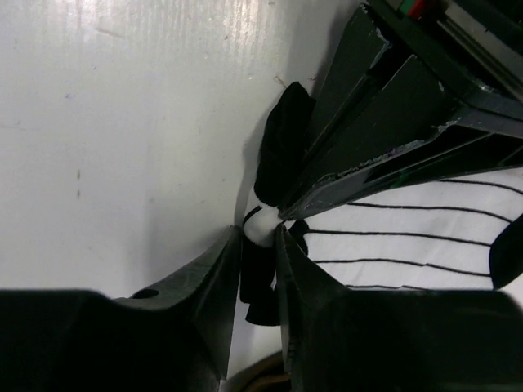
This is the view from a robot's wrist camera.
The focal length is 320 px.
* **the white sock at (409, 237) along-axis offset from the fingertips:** 1.7 cm
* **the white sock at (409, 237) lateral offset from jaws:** 8.5 cm right
